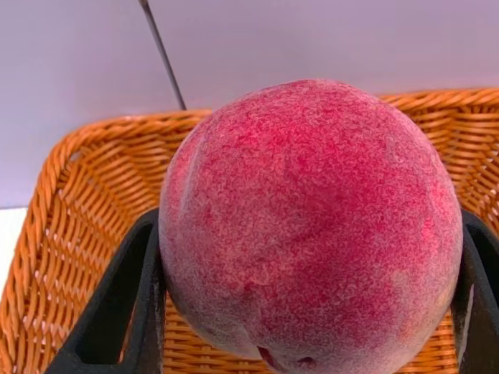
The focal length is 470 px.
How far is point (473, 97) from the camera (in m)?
0.262
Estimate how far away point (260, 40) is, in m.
0.248
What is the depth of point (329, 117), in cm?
9.6
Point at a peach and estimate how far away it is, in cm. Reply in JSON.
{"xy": [310, 214], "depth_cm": 8.7}
